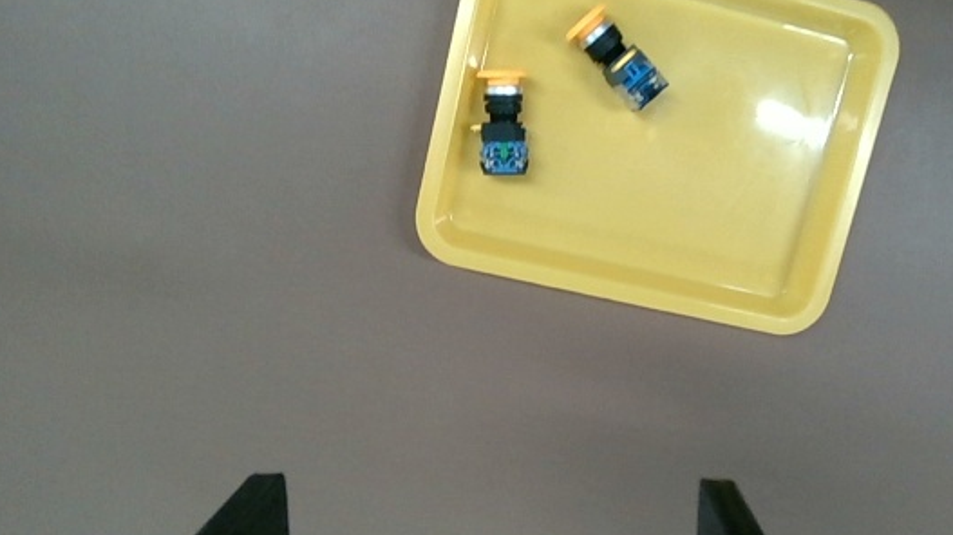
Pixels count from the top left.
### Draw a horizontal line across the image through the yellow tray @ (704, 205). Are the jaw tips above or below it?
The jaw tips appear below the yellow tray @ (704, 205) in the image.

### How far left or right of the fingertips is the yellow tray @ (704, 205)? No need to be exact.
Estimate: 6 inches to the right.

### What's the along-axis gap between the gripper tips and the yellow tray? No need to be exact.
16 inches.

